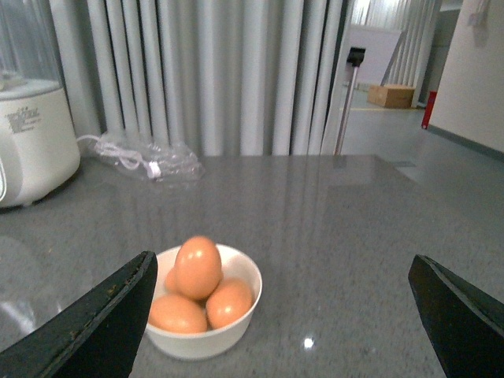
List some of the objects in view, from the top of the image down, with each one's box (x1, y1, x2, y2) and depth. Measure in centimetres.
- white curtain: [50, 0, 353, 156], 67.5 cm
- clear plastic bag: [77, 132, 205, 183], 61.5 cm
- white cable: [76, 135, 152, 173], 63.8 cm
- brown egg: [174, 236, 222, 300], 27.3 cm
- white bowl: [146, 244, 262, 360], 33.3 cm
- brown egg: [165, 269, 177, 293], 31.1 cm
- brown egg: [206, 278, 253, 329], 27.7 cm
- brown egg: [148, 294, 207, 334], 26.3 cm

